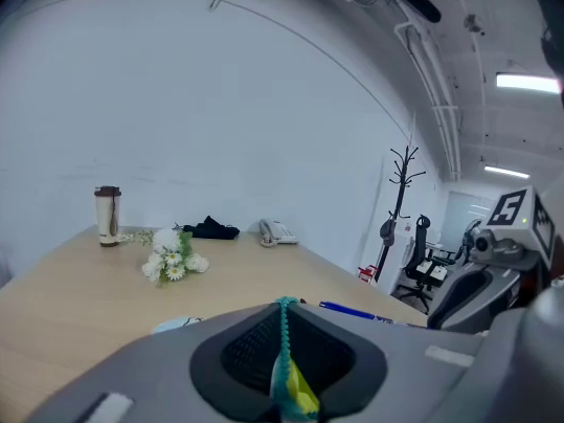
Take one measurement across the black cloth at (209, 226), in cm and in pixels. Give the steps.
True size ≈ 25.4 cm
Endpoints: (184, 226), (237, 228)
Apparent size = √((237 − 184)² + (228 − 226)²) = 53 px
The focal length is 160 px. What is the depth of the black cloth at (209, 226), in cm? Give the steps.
Distance from the camera = focal length × true size ÷ apparent size = 160 × 25.4 ÷ 53 = 76.7 cm
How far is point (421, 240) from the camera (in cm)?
172.9
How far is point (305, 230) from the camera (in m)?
1.113
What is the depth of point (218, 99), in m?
0.623
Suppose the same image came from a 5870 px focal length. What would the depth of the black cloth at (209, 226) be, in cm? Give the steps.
Distance from the camera = focal length × true size ÷ apparent size = 5870 × 25.4 ÷ 53 = 2813.2 cm
